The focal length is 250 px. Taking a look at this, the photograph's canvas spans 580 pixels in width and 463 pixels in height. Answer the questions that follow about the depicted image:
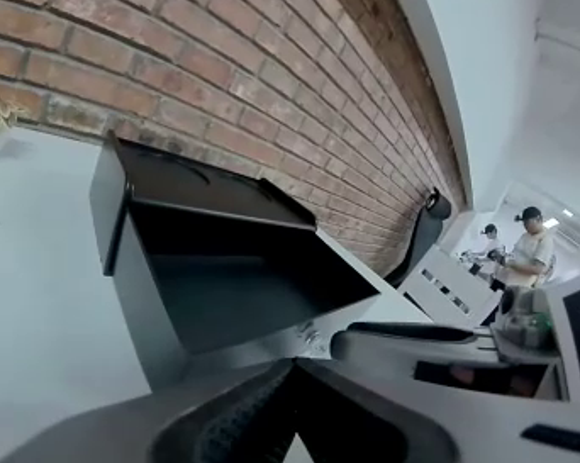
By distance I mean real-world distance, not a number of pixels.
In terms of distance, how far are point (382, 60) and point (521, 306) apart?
83.5 cm

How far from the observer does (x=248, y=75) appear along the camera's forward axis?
0.491 metres

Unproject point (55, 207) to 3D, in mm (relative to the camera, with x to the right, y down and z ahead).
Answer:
(-234, -23, 201)

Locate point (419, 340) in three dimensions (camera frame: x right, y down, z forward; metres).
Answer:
(0.081, 0.068, 0.144)

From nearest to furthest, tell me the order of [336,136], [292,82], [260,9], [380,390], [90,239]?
[380,390] < [90,239] < [260,9] < [292,82] < [336,136]

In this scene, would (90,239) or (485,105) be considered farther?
(485,105)

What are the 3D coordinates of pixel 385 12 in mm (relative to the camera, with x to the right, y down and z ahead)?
(284, -645, 590)

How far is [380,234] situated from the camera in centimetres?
146.5

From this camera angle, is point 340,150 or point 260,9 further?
point 340,150

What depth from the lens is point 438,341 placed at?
13.4 cm

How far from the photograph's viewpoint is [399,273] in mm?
1595

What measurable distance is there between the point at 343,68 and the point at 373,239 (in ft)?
3.303

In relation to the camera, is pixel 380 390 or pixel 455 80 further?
pixel 455 80

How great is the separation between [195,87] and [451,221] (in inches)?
123.86

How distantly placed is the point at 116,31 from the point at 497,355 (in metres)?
0.579

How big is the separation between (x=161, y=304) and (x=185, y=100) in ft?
1.508

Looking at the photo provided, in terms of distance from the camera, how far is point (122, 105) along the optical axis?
376mm

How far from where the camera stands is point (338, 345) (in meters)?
0.167

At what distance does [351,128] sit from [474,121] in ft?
2.869

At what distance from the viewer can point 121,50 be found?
1.057 ft

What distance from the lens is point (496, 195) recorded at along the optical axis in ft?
8.882

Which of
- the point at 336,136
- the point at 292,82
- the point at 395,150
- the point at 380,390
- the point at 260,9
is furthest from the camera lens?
the point at 395,150

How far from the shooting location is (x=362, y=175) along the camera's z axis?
38.84 inches
